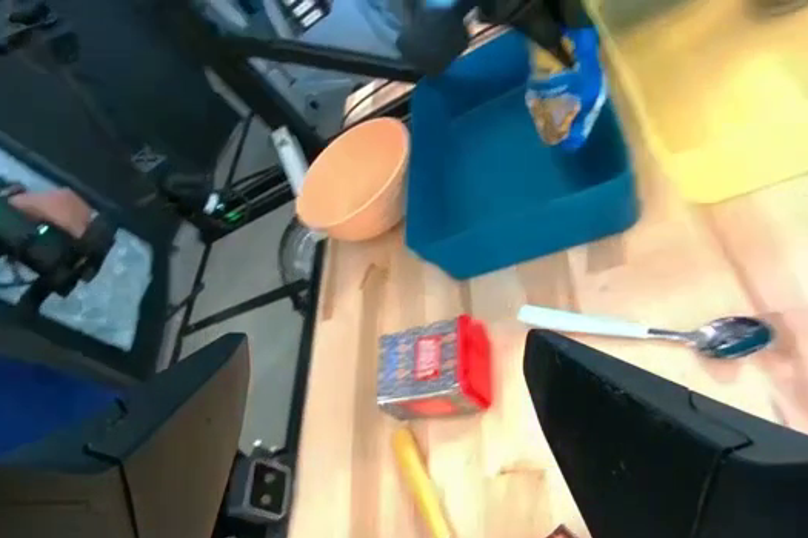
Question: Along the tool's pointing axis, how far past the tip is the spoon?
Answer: 6.7 inches or so.

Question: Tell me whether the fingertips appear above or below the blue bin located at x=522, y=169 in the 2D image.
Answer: The fingertips appear below the blue bin located at x=522, y=169 in the 2D image.

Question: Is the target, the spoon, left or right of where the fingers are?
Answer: Right, I think.

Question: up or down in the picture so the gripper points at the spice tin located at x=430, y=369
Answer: Move down in the image.

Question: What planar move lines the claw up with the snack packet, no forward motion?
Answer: Correction is 5.9 inches to the right and 2.2 inches up.

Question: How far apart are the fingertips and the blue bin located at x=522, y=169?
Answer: I estimate 17.0 inches.

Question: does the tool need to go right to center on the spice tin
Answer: yes

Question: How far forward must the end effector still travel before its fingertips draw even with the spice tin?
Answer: Estimated 9.2 inches.

